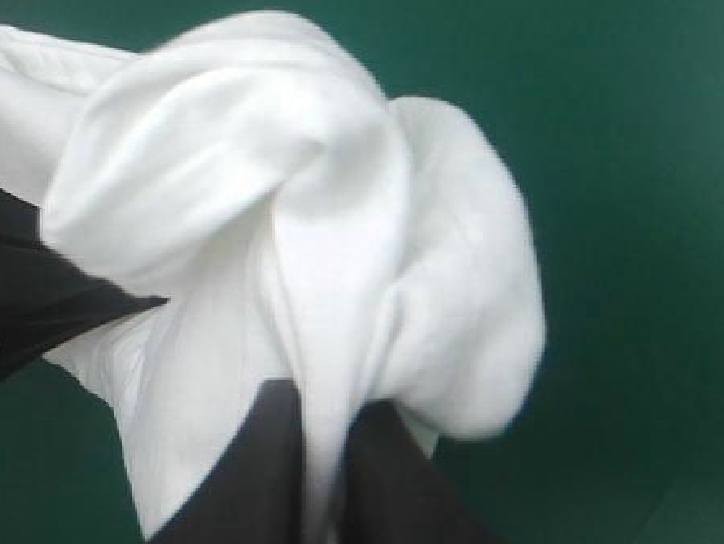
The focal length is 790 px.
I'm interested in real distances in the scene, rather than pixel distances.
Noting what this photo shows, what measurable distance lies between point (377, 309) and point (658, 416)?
0.109m

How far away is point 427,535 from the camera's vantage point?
0.264ft

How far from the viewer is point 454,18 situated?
22.1 cm

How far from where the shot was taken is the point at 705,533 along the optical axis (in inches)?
7.47

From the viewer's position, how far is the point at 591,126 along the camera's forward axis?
20.0 cm

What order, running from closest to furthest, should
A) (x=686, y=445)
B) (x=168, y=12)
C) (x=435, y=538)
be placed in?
(x=435, y=538)
(x=686, y=445)
(x=168, y=12)

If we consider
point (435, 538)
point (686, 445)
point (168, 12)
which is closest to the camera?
point (435, 538)

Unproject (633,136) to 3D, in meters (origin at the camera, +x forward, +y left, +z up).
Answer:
(0.194, -0.065, 0.033)

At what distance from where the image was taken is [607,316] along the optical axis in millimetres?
200

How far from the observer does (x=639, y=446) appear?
0.197 m

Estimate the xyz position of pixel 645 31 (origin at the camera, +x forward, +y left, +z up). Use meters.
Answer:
(0.191, -0.067, 0.057)

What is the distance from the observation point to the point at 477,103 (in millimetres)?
218

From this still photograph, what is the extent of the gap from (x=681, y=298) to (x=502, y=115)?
2.53 inches

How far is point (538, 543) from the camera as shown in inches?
8.38

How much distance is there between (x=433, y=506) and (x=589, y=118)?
5.49 inches

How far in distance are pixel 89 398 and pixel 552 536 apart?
0.198 meters

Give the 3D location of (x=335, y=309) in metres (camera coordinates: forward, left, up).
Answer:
(0.112, 0.004, -0.005)

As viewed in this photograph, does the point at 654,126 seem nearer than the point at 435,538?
No

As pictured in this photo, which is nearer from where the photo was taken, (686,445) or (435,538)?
(435,538)

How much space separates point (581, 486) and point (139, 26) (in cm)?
22.7

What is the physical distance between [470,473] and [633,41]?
120mm

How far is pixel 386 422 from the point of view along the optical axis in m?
0.105

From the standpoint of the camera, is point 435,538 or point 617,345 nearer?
point 435,538
